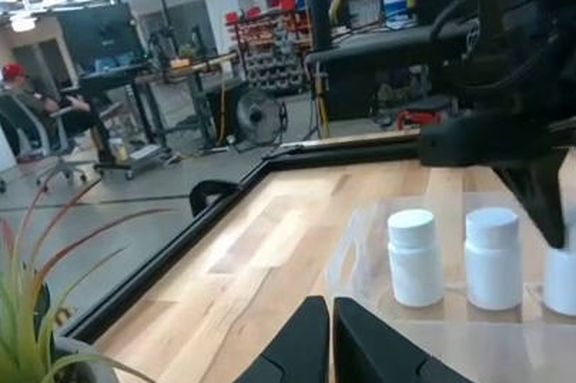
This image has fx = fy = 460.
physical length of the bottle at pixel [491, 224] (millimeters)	74
